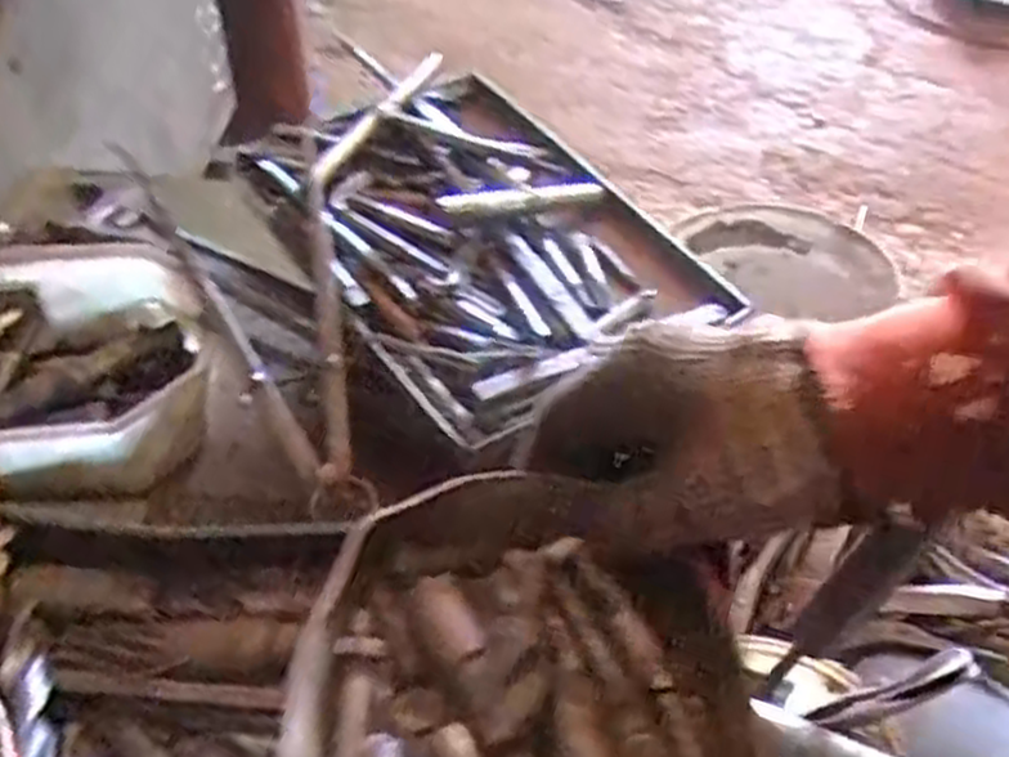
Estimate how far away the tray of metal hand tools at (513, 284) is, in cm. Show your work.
Edges: (464, 73), (714, 323)
True size ≈ 18.3 cm
Size in the image = √((714 - 464)² + (323 - 73)²) = 354 px
Focal length ≈ 1020 px
Distance from the camera = focal length × true size / size in the image = 1020 × 18.3 / 354 = 52.7 cm
